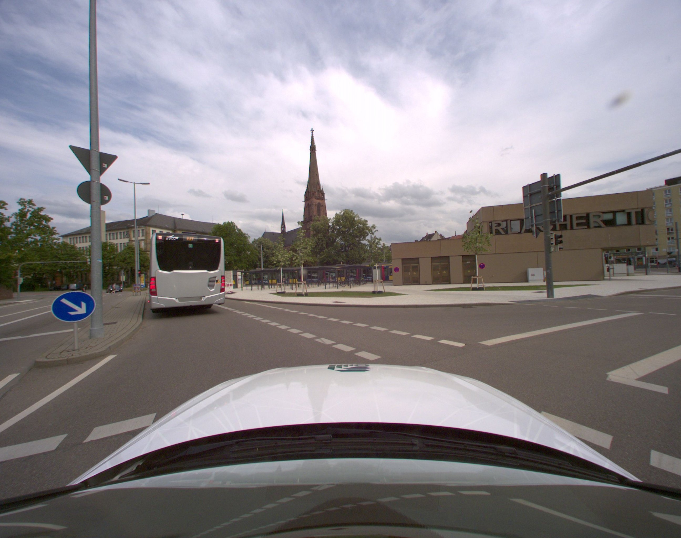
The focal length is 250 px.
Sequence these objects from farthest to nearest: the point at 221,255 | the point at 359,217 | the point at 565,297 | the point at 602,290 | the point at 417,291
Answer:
the point at 359,217 > the point at 417,291 > the point at 602,290 > the point at 565,297 > the point at 221,255

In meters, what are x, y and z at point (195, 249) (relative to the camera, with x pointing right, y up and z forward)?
(-5.71, 0.66, 9.73)

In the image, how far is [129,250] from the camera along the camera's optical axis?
71784 millimetres

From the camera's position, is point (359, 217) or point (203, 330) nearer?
point (203, 330)

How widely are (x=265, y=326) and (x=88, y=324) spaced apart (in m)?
6.94

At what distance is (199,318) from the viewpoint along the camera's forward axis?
9.40 m

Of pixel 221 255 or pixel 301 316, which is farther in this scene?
pixel 221 255

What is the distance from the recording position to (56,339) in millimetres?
6833

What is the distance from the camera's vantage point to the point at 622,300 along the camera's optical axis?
10.9 meters

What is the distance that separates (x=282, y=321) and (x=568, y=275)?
87.9ft

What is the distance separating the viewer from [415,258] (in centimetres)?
2728

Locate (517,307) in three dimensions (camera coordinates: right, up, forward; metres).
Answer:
(6.63, -1.50, 9.78)

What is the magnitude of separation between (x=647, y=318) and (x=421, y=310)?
592 cm

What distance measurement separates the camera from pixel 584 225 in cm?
2291

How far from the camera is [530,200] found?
45.3 feet

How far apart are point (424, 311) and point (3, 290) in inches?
2454

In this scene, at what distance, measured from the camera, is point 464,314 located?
27.4 feet

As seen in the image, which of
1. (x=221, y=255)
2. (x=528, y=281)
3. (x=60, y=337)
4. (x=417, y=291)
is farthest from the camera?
(x=528, y=281)

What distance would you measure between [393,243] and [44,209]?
2183 inches

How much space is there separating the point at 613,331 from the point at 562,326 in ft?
2.78

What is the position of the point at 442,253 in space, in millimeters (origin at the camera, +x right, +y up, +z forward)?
(10011, 1419, 26194)

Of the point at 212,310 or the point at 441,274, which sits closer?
the point at 212,310

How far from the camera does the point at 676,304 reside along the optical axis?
29.6 ft
